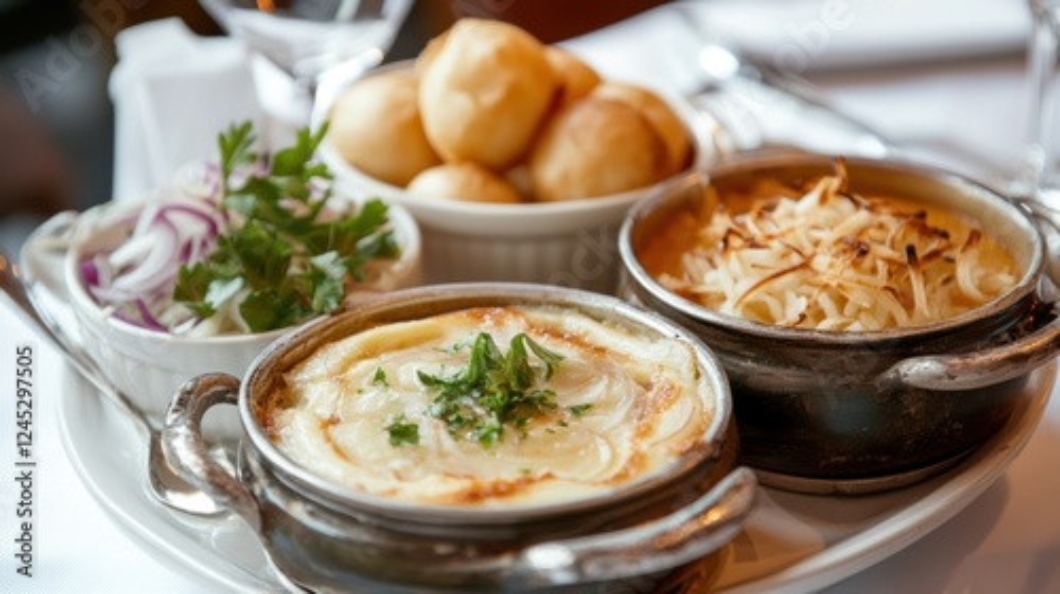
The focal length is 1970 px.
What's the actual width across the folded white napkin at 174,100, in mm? Approx. 58 millimetres
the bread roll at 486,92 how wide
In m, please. Approx. 0.048 metres
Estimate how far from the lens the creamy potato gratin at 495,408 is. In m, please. Approx. 0.512 metres
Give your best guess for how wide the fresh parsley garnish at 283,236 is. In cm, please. Approx. 6.5 centimetres
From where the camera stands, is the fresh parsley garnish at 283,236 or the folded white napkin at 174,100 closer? The fresh parsley garnish
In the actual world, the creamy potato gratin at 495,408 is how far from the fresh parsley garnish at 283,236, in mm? Approx. 133 millimetres
